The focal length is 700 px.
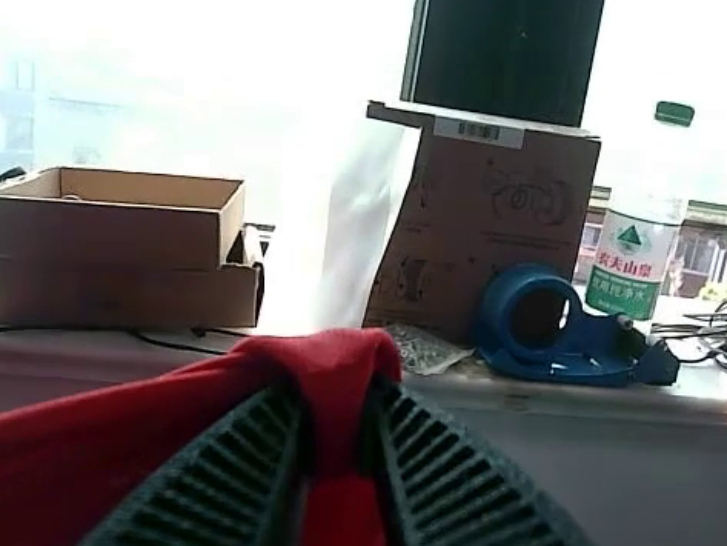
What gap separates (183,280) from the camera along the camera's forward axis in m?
0.525

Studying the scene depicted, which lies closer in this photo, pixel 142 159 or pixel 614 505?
pixel 614 505

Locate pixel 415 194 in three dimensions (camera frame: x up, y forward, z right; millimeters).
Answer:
(66, 583, 44)

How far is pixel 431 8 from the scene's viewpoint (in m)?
0.725

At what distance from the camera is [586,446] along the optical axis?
1.938 feet

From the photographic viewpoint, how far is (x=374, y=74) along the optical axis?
34.27 inches

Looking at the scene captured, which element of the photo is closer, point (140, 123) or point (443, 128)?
point (443, 128)

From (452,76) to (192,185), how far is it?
0.991ft

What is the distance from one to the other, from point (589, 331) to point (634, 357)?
4.4 cm

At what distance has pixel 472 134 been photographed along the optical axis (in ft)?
1.881

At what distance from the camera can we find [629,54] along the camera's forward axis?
2.965ft

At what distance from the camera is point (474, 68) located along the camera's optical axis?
0.744 m

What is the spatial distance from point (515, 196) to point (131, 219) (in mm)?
310

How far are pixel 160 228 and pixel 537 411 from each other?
33.3cm

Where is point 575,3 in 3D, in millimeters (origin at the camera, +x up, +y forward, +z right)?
(284, 733, 224)

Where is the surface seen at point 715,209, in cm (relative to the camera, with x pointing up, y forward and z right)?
(8.9, 97.9, 49.5)

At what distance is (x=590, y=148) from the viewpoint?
0.586m

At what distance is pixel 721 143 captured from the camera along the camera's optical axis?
959mm

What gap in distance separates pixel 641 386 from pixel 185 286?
392 millimetres

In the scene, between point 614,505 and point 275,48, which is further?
point 275,48

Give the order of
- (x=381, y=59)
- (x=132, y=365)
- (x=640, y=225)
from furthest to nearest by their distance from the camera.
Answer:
(x=381, y=59), (x=640, y=225), (x=132, y=365)

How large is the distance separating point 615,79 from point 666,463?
522 millimetres

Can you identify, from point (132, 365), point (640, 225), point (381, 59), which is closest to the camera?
point (132, 365)
